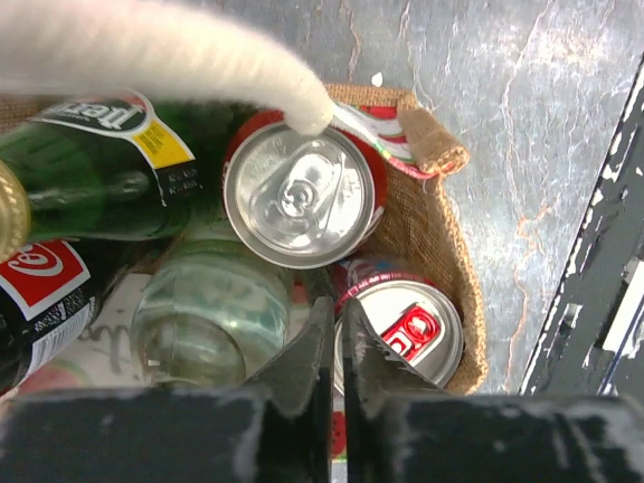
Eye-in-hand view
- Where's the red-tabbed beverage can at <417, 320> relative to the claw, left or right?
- Right.
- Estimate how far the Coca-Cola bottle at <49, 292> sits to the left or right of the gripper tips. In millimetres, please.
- Left 98 millimetres.
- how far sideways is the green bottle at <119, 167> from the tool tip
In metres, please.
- Left 0.065 metres.
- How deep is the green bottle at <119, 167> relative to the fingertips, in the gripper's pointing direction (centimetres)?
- Approximately 2.1 centimetres.
